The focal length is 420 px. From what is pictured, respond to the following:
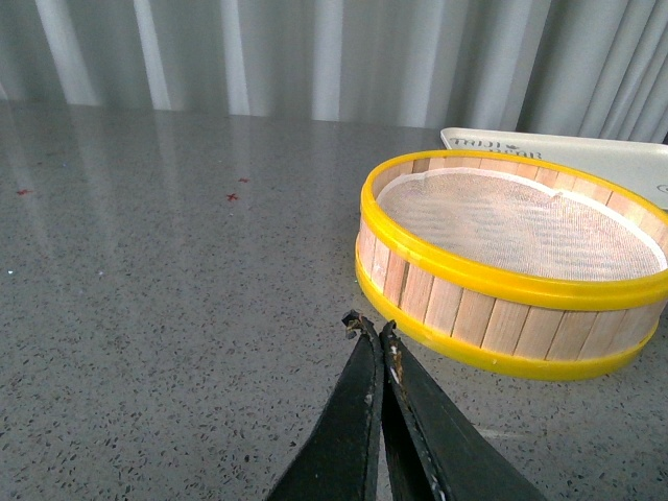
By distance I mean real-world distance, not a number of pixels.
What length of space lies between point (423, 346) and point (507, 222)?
0.153 meters

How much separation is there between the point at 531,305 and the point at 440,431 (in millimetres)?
170

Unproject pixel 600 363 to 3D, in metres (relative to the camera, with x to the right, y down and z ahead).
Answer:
(0.153, 0.061, 0.235)

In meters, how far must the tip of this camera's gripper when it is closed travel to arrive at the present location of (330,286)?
0.204

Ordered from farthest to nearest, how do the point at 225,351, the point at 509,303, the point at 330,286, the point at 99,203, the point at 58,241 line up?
1. the point at 99,203
2. the point at 58,241
3. the point at 330,286
4. the point at 225,351
5. the point at 509,303

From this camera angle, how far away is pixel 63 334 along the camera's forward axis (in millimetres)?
249

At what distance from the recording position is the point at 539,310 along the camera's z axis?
21.5 centimetres

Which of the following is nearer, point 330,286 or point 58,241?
point 330,286

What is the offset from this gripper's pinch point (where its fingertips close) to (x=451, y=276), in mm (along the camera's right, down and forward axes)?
(54, -11, 122)

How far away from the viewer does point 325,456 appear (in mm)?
62

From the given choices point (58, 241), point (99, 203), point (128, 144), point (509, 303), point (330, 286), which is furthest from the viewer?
point (128, 144)

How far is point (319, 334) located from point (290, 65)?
22.37 inches

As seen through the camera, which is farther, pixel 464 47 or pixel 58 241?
pixel 464 47

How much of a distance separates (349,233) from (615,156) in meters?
0.525

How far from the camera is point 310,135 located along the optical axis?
2.166 ft

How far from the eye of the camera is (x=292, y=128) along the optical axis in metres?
0.685

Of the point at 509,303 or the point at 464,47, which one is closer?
the point at 509,303

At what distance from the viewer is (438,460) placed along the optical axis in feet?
0.201

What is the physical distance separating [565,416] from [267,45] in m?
0.658

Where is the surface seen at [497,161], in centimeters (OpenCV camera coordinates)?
(15.2, -8.9, 38.5)

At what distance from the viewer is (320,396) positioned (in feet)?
0.722

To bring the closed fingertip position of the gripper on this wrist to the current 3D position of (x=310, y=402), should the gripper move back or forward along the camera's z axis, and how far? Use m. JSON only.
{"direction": "forward", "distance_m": 0.115}

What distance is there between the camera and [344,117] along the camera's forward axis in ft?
2.348

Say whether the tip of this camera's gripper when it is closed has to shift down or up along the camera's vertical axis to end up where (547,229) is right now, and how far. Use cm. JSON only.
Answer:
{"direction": "up", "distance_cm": 4.4}

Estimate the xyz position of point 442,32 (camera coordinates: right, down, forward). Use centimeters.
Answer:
(16.4, -33.7, 62.3)

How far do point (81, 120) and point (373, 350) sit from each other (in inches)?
29.55

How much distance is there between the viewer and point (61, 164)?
0.490 metres
